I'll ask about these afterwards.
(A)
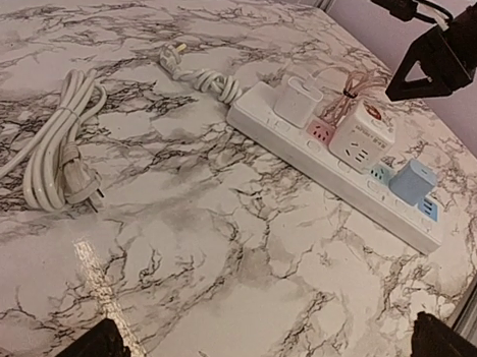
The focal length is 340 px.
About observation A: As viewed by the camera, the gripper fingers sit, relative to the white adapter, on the left.
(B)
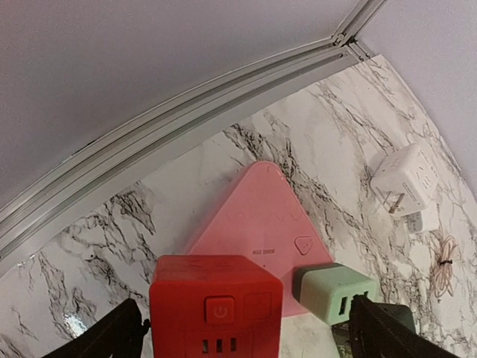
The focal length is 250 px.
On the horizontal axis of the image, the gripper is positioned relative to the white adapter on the left.
